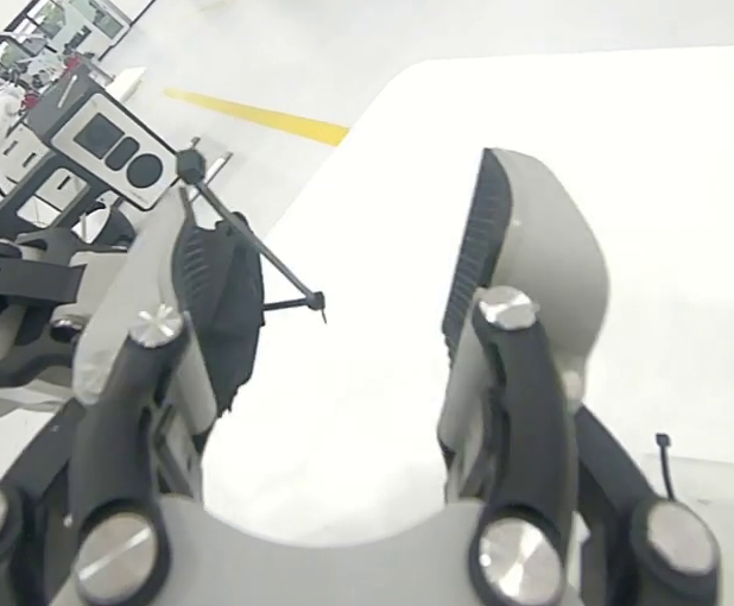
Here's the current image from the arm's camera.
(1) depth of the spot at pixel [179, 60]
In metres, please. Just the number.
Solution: 4.429
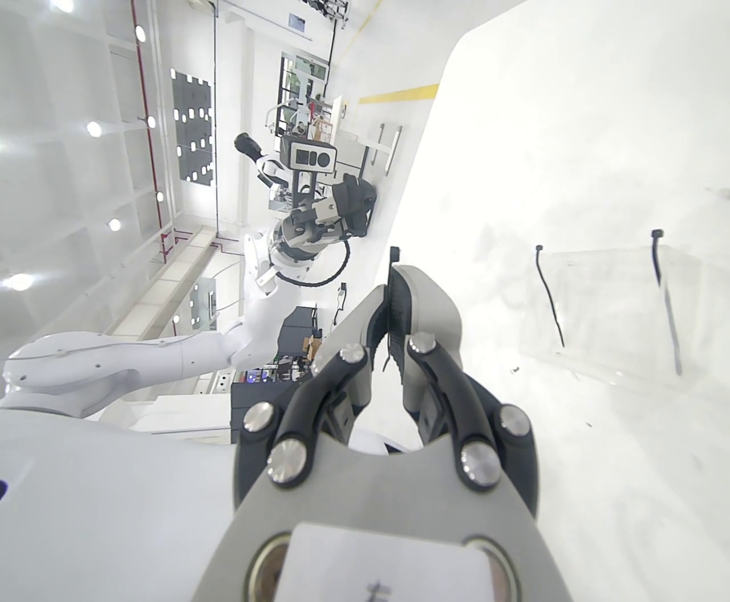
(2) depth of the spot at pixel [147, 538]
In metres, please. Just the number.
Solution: 0.269
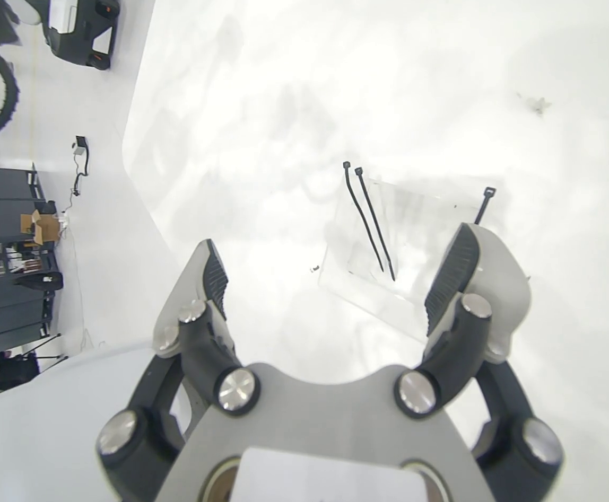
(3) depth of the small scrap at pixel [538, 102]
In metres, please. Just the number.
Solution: 0.119
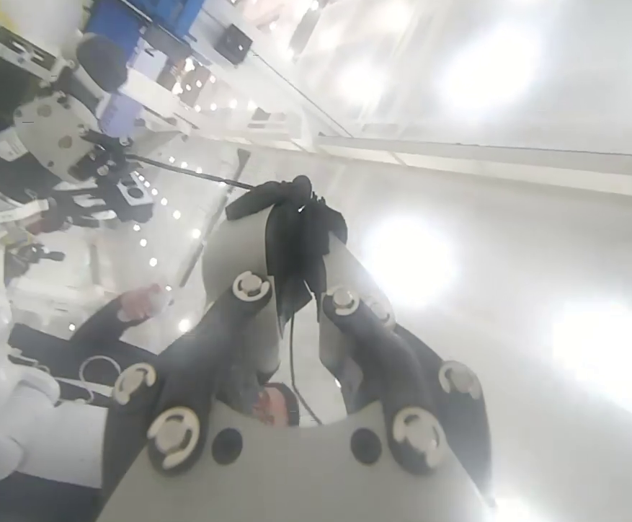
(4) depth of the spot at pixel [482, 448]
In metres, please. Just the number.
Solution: 0.069
